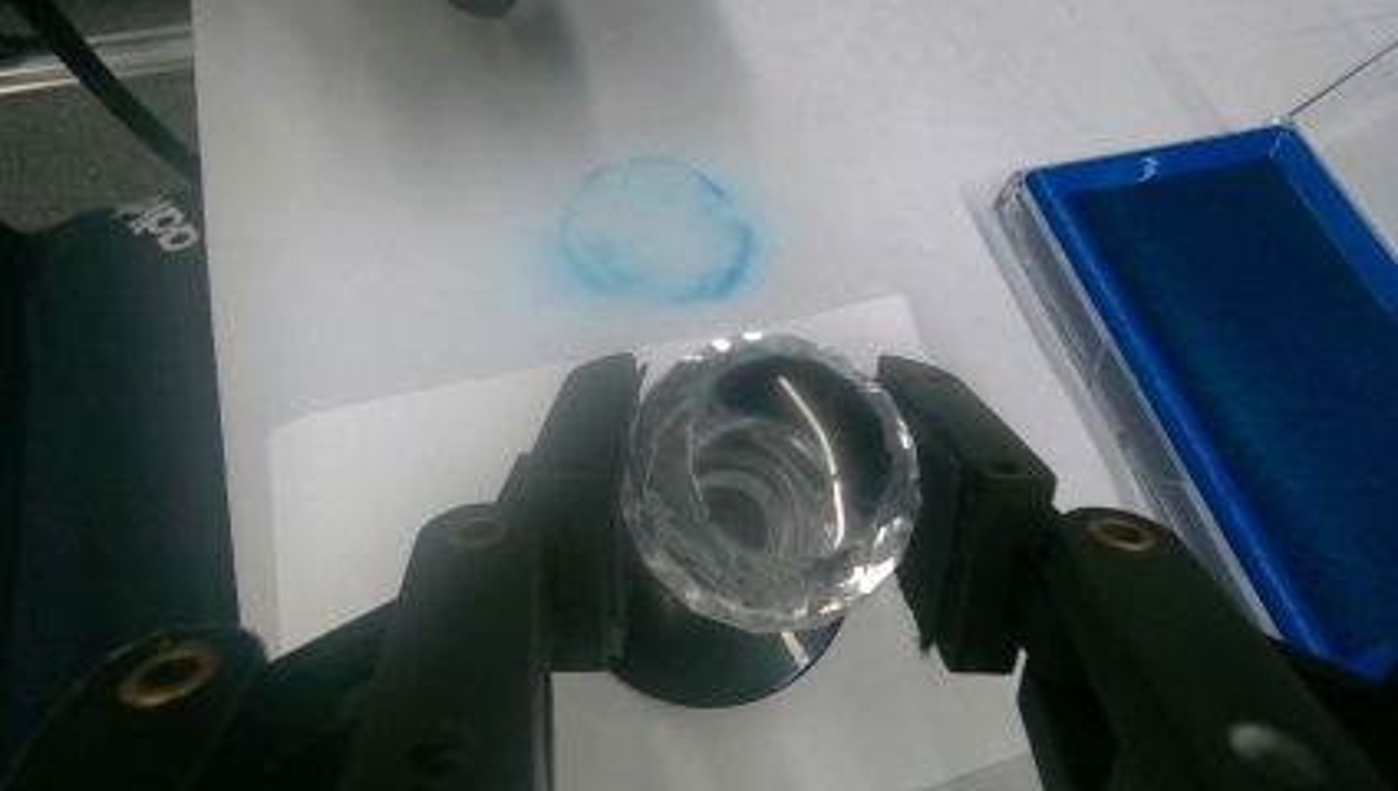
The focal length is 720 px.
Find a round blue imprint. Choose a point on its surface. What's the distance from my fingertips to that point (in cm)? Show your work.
Where the fingertips would meet: at (754, 437), depth: about 11.2 cm
Round blue imprint: at (657, 232), depth: about 18.4 cm
Forward = object depth - fingertip depth = 18.4 - 11.2 = 7.2 cm
Right of the fingertips: about -1.9 cm
Down from the fingertips: about -4.8 cm
Straight-line distance = sqrt(forward^2 + right^2 + down^2) = sqrt(7.2^2 + (-1.9)^2 + (-4.8)^2) = 8.9 cm
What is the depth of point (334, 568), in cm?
14.4
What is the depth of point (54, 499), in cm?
17.6
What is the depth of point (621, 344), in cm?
17.0
